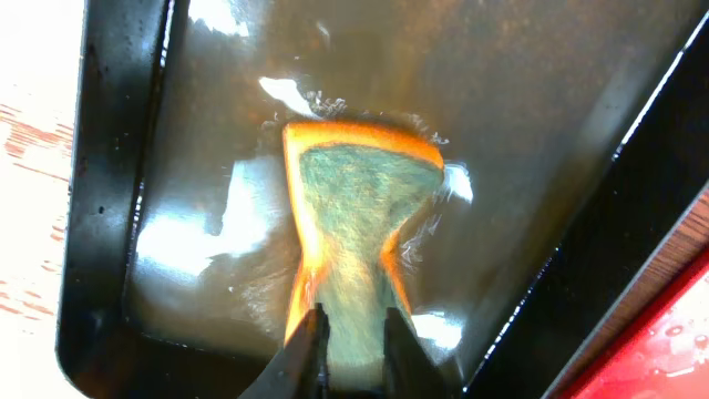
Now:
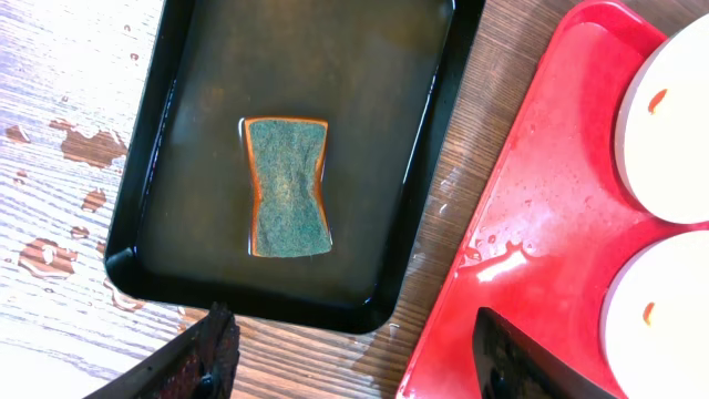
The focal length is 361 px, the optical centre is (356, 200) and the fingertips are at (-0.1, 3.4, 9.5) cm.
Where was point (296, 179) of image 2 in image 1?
[374, 260]
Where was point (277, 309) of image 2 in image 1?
out of view
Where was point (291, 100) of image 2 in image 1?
[384, 93]
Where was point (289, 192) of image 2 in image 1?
[362, 280]
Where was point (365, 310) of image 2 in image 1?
out of view
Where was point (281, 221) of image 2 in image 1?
[343, 317]
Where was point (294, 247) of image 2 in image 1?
[359, 352]
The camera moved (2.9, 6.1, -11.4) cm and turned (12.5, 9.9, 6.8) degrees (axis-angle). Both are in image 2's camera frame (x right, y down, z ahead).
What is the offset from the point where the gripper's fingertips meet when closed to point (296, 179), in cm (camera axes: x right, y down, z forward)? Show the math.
Match in image 1: (374, 260)
Lens distortion: small
Without the rotation = (374, 260) rotated by (-12.5, -9.9, -6.8) degrees = (323, 347)
Parallax in y = 347 − 179 = 168 px
Pixels from centre = 347 − 200 = 147 px
Depth = (focal length × move down − pixels from centre × move ahead) ÷ parallax = (361 × 6.1 − 147 × (-11.4)) ÷ 168 = (2202.1 − (-1675.8)) ÷ 168 = 3877.9 ÷ 168 = 23.1 cm
Right of the camera = (x − centre x) × depth ÷ focal length = (296 − 356) × 23.1 ÷ 361 = -3.8 cm
Down from the camera = (y − centre y) × depth ÷ focal length = (179 − 200) × 23.1 ÷ 361 = -1.3 cm
Offset = (right, down, depth) − fingertips = (-3.8, -1.3, 23.1) − (-0.1, 3.4, 9.5) = (-3.7, -4.7, 13.6) cm
Is that point where the fingertips would close? no
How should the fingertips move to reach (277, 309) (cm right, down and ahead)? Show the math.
Match in image 1: out of view, so can't triangulate
Depth ≈ 25.7 cm
Right of the camera = (x − centre x) × depth ÷ focal length = (277 − 356) × 25.7 ÷ 361 = -5.6 cm
Down from the camera = (y − centre y) × depth ÷ focal length = (309 − 200) × 25.7 ÷ 361 = 7.8 cm
Offset = (right, down, depth) − fingertips = (-5.6, 7.8, 25.7) − (-0.1, 3.4, 9.5) = (-5.5, 4.4, 16.2) cm
Is that point where the fingertips would close? no
